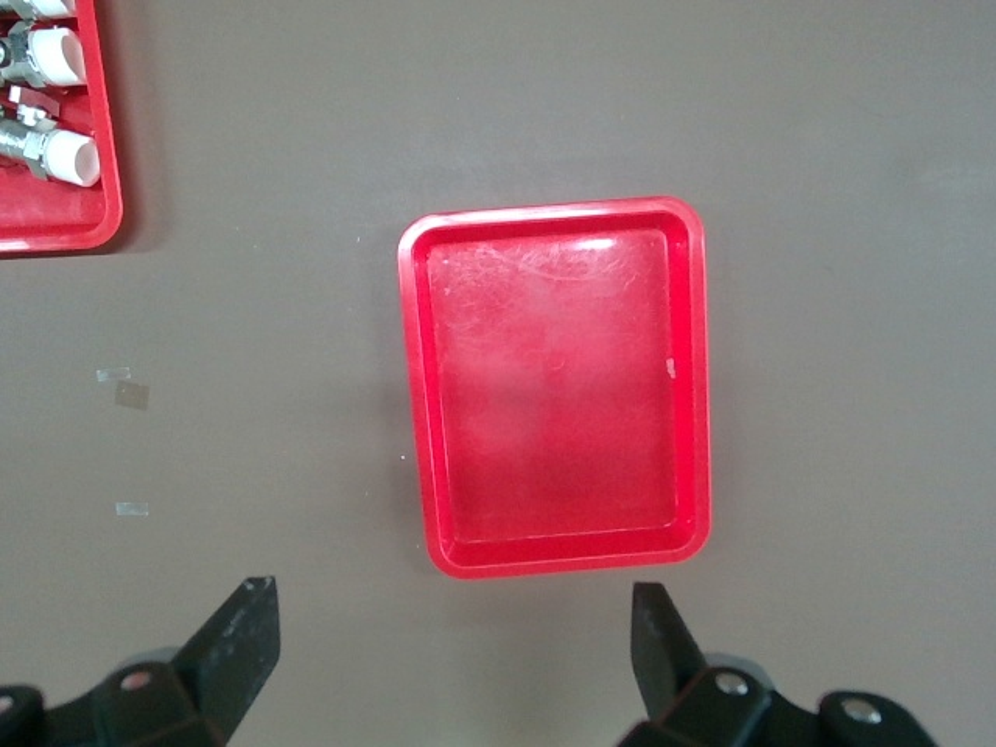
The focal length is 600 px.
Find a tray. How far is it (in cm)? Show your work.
Position in the image: (554, 318)
Edges: (547, 205), (577, 568)
Span in the image = √((577 − 547)² + (568 − 205)²) = 364 px
Actual span ≈ 32.8 cm
Depth = focal length × actual span / span in the image = 600 × 32.8 / 364 = 54.1 cm
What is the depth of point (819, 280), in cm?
55.1
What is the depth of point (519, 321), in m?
0.551
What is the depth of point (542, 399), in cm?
56.3
